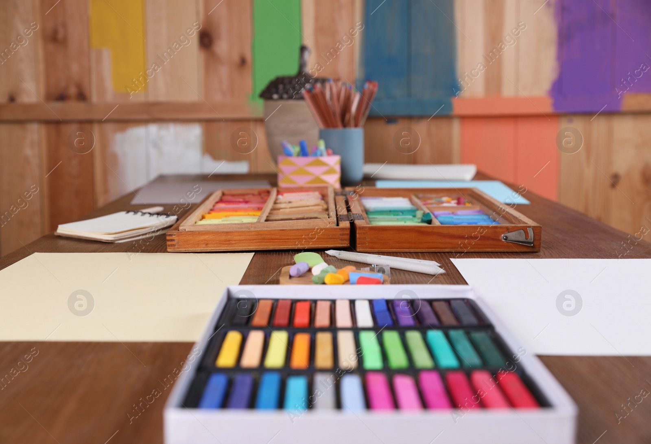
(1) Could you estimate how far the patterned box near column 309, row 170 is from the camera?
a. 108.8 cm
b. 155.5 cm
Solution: a. 108.8 cm
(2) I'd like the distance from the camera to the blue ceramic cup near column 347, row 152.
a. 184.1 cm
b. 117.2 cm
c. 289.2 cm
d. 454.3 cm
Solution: b. 117.2 cm
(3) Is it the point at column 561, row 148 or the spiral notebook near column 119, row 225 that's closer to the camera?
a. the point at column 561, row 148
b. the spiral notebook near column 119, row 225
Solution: b. the spiral notebook near column 119, row 225
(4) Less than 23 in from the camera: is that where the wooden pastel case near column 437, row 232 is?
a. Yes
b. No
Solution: b. No
